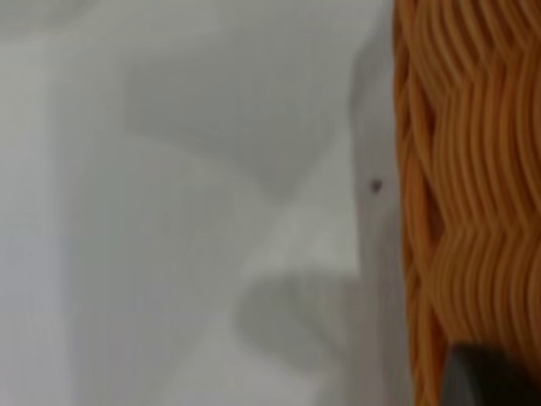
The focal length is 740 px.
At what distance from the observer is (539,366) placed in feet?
0.361

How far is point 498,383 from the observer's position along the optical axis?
111mm

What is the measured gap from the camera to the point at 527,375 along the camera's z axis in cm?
11.3

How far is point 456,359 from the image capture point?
121mm

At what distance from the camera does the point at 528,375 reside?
0.113 meters
